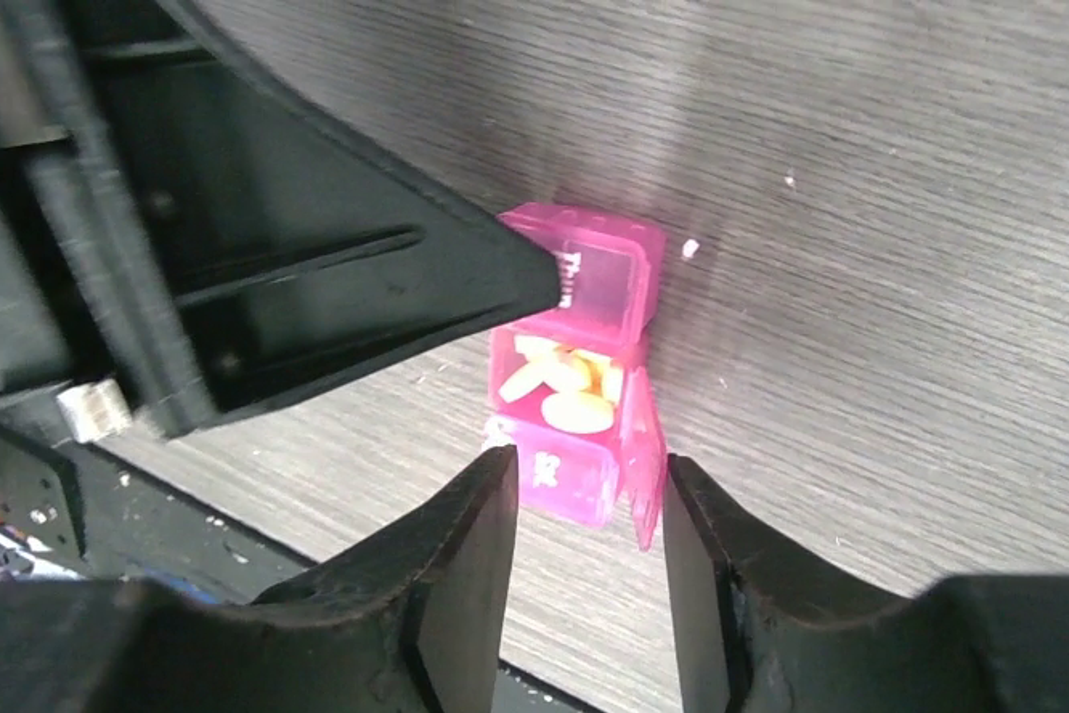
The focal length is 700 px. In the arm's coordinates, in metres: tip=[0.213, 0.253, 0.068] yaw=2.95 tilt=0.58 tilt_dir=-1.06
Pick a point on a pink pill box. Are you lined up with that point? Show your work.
Pink pill box: pixel (591, 469)
Where the gripper would land: (639, 398)
Gap right in the image ≈ -0.011 m
Gap up in the image ≈ -0.022 m
Image right, in the arm's axes = (cos(yaw), sin(yaw)) = (cos(2.95), sin(2.95)) = (-0.982, 0.190)
Image up, in the arm's axes = (-sin(yaw), cos(yaw)) = (-0.190, -0.982)
Move = gap right × image right + gap up × image up = -0.011 × (-0.982, 0.190) + (-0.022) × (-0.190, -0.982) = (0.015, 0.020) m
Goal = tip + move = (0.213, 0.253) + (0.015, 0.020) = (0.228, 0.273) m
Length of the move = √(0.015² + 0.020²) = 0.025 m
Lined up (within 0.02 m)? 0.025 ≥ 0.02, so no
